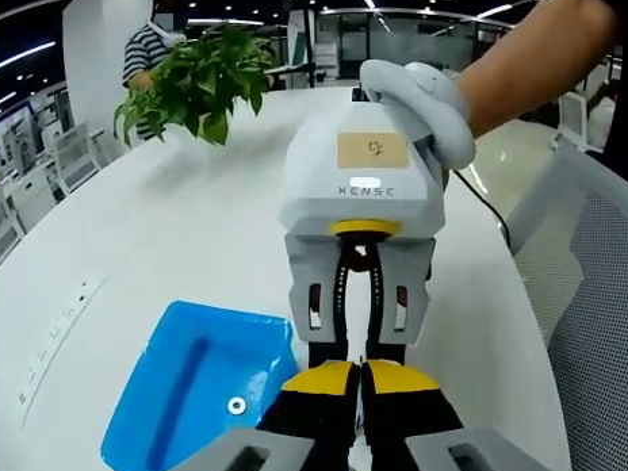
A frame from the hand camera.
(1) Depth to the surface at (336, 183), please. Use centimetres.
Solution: 9.6 centimetres, roughly.
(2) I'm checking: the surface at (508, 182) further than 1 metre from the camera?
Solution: Yes.
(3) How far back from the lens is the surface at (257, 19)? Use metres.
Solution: Looks like 4.087 metres.
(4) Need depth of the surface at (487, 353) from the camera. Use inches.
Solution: Approximately 8.3 inches.
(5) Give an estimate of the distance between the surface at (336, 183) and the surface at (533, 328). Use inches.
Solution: That's roughly 10.7 inches.
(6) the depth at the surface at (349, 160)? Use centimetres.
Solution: Approximately 9.7 centimetres.
